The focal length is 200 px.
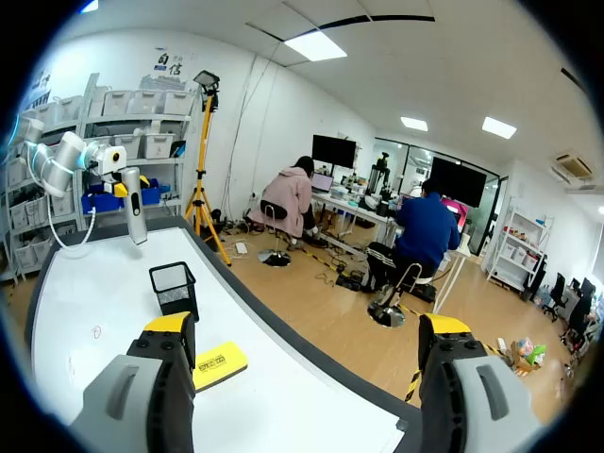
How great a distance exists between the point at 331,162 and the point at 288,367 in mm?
2478

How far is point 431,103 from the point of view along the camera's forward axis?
2.369m

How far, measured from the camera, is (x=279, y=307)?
4.874ft

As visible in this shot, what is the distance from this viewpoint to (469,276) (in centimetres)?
263.7

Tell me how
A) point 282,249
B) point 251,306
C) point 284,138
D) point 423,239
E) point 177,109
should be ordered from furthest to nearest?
point 284,138
point 282,249
point 177,109
point 423,239
point 251,306

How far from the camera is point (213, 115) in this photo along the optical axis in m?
2.084

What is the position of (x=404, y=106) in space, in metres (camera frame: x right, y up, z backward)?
(1.894, 2.430, -2.974)

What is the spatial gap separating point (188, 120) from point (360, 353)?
2.429m

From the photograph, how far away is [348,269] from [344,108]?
368.8cm

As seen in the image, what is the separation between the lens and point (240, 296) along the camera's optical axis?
424 millimetres

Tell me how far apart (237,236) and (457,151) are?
5.719 m

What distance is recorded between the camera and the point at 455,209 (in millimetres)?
1521

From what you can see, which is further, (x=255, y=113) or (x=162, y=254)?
(x=255, y=113)

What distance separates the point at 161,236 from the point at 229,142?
2.317 m

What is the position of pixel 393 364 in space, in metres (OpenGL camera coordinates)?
(0.594, -0.923, -1.052)

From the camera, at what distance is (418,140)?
4.628m

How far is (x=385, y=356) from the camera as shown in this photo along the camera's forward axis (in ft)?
3.711

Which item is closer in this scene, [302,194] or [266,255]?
[302,194]

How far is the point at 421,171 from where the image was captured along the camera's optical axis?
483.5 cm

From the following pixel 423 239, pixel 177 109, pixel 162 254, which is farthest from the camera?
pixel 177 109

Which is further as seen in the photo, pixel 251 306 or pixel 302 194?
pixel 302 194

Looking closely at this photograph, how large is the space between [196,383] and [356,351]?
126.7 centimetres

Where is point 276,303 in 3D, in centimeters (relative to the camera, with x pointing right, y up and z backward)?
(-24.2, -58.3, -152.1)
